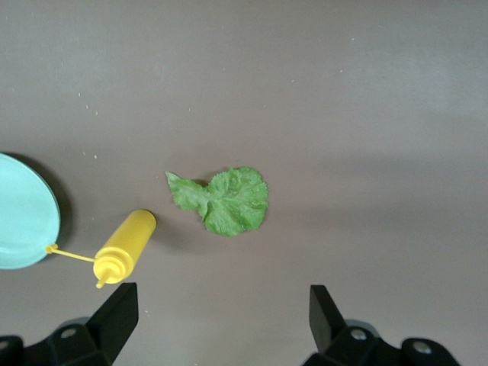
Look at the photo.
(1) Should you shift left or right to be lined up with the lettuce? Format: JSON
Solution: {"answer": "left"}
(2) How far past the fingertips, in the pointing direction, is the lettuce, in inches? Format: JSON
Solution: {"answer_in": 12.3}
